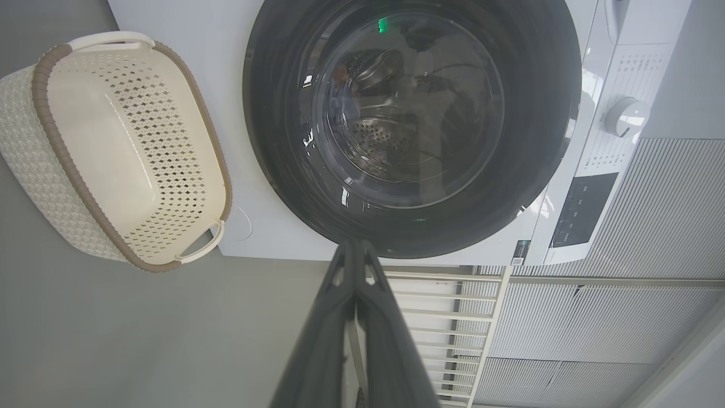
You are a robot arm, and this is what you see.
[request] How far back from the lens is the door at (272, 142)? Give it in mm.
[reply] The camera is 423 mm from the door at (272, 142).
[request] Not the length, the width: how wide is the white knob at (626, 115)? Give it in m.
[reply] About 0.045 m, judging by the image.
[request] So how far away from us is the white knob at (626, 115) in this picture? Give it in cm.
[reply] Looks like 34.8 cm.
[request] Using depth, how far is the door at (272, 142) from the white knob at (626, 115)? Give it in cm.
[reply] Straight line: 48.5 cm.
